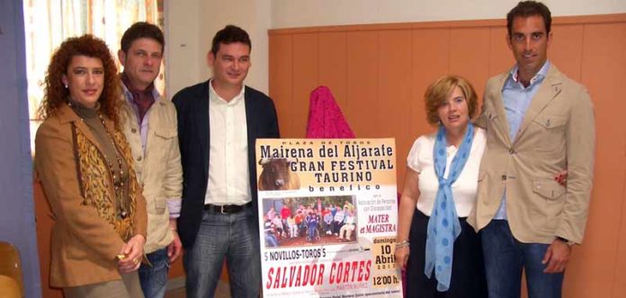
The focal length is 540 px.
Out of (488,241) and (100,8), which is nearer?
(488,241)

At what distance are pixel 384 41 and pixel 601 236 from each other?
1.48m

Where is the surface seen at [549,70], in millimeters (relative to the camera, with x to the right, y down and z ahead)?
(867, -287, 1985)

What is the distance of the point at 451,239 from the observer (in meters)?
2.07

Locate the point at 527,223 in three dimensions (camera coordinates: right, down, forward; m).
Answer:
(0.78, 0.27, 1.96)

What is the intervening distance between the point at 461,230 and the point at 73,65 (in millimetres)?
1520

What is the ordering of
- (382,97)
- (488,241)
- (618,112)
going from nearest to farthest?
(488,241) → (618,112) → (382,97)

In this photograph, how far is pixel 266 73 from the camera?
346 cm

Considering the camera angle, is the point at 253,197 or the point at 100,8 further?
the point at 100,8

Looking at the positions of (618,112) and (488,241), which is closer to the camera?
(488,241)

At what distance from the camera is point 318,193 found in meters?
2.28

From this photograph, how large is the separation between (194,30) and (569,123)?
100 inches

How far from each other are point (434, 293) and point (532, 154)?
68 centimetres

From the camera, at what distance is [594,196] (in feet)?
8.42

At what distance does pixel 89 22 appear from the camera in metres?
3.11

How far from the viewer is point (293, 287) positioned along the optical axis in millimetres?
2240

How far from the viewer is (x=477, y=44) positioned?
2773 millimetres

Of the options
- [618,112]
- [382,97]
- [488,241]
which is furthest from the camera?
[382,97]

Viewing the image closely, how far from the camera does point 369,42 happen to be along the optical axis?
121 inches

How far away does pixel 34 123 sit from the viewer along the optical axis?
9.53 ft

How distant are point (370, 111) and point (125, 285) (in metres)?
1.74

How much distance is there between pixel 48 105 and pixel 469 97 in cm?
152

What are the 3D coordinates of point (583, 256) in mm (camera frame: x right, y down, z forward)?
(1302, 515, 2604)
